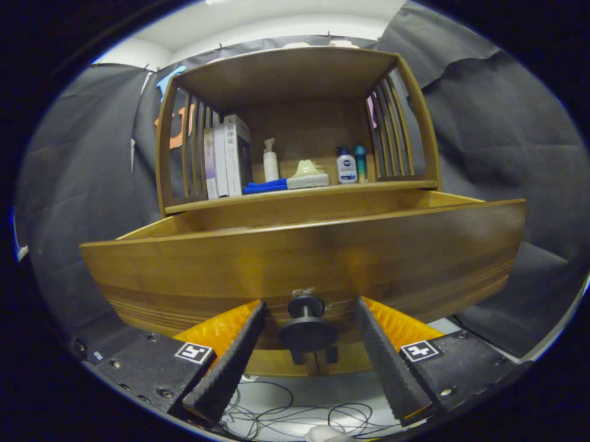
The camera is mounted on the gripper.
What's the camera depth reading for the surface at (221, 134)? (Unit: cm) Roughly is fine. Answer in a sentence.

The surface at (221, 134) has a depth from the camera of 49 centimetres.

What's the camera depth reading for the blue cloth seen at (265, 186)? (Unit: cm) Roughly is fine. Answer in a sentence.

The blue cloth seen at (265, 186) has a depth from the camera of 52 centimetres.

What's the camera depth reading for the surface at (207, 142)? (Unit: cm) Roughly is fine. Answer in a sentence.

The surface at (207, 142) has a depth from the camera of 49 centimetres.

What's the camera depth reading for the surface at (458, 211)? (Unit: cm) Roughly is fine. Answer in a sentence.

The surface at (458, 211) has a depth from the camera of 12 centimetres.

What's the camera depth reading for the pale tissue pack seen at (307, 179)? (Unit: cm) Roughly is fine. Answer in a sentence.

The pale tissue pack seen at (307, 179) has a depth from the camera of 32 centimetres.

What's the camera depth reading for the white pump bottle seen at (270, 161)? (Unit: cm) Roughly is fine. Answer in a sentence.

The white pump bottle seen at (270, 161) has a depth from the camera of 60 centimetres.

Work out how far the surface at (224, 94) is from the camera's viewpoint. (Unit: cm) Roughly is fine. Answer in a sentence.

The distance between the lens and the surface at (224, 94) is 45 centimetres.

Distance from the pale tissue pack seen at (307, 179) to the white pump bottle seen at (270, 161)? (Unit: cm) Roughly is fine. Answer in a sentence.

From the white pump bottle seen at (270, 161) to the pale tissue pack seen at (307, 179) it is 33 centimetres.

